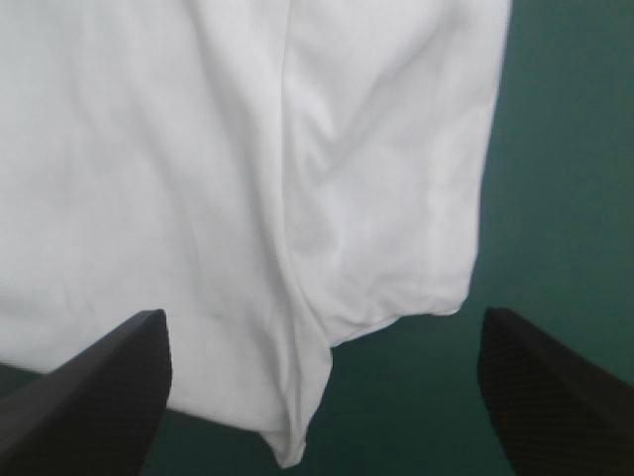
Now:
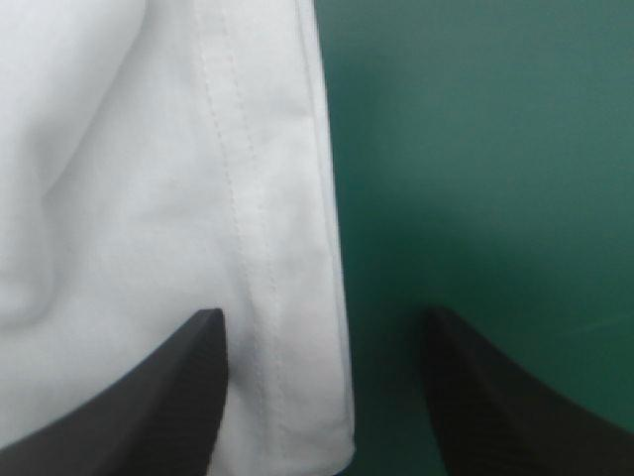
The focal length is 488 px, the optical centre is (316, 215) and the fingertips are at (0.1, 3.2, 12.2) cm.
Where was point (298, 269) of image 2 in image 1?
[459, 186]
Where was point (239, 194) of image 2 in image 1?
[438, 141]
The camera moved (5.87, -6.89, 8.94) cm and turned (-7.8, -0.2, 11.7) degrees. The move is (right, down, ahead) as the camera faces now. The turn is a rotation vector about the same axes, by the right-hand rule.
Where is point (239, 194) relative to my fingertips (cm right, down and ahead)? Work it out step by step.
Same point in image 1: (438, 141)
Lens distortion: small
Without the rotation = (438, 141) rotated by (7.8, 0.2, -11.7) degrees = (419, 47)
Parallax in x = 419 − 239 = 180 px
Pixels from centre = 419 − 316 = 103 px
Depth = (focal length × move right − pixels from centre × move ahead) ÷ parallax = (488 × 5.87 − 103 × 8.94) ÷ 180 = (2864.56 − 920.82) ÷ 180 = 1943.74 ÷ 180 = 10.8 cm
Right of the camera = (x − centre x) × depth ÷ focal length = (239 − 316) × 10.8 ÷ 488 = -1.7 cm
Down from the camera = (y − centre y) × depth ÷ focal length = (194 − 215) × 10.8 ÷ 488 = -0.5 cm
Offset = (right, down, depth) − fingertips = (-1.7, -0.5, 10.8) − (0.1, 3.2, 12.2) = (-1.8, -3.7, -1.4) cm
Between the fingers? no
